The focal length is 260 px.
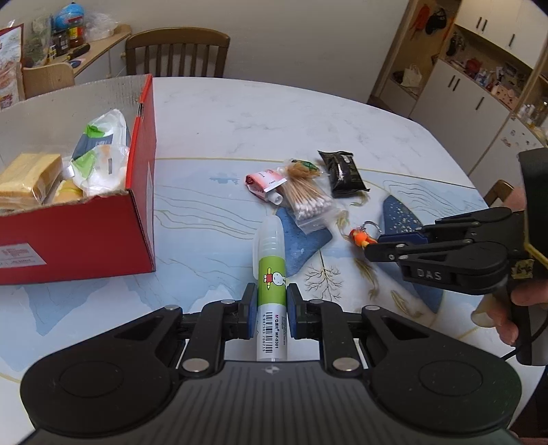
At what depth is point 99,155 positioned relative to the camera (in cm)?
19.9

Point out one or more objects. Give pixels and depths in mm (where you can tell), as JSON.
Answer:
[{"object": "red box", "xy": [137, 219], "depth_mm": 159}, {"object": "table", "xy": [308, 113], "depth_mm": 479}, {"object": "glue stick", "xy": [271, 274], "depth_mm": 153}, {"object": "yellow sponge", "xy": [31, 178]}]

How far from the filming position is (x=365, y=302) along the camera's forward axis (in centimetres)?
24.7

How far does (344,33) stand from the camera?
961 mm

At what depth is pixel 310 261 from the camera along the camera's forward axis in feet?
0.872

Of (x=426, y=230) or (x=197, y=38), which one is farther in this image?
(x=197, y=38)

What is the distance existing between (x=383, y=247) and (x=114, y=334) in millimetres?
218

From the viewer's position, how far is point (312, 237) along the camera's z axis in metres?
0.285

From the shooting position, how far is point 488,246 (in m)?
0.138

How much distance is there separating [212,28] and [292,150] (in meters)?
0.948

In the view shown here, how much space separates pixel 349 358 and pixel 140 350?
0.193 ft

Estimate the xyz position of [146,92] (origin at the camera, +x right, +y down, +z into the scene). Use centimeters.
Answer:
(-13.0, -14.1, 21.7)

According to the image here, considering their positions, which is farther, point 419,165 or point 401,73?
point 401,73

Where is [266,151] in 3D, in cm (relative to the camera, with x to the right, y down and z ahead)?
(-0.7, -11.4, 36.8)

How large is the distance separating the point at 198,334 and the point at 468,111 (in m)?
2.536

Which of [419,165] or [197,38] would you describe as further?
[197,38]

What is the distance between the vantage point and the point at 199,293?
0.220 metres

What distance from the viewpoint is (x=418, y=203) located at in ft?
1.239
